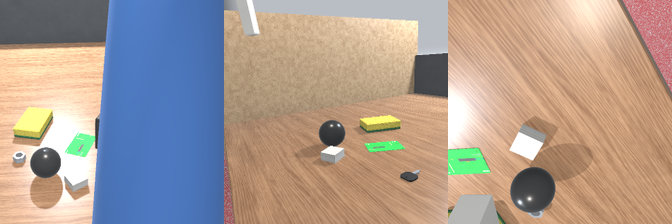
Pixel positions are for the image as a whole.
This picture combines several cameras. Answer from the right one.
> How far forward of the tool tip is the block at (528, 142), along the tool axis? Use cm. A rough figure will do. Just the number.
24
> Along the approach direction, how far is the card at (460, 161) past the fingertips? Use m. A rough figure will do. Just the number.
0.27
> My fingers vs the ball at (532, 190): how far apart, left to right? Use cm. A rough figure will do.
10 left
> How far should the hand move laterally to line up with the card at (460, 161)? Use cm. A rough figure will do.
23 left
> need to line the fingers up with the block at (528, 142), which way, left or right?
left
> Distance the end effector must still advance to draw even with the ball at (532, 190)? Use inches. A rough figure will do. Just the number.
8
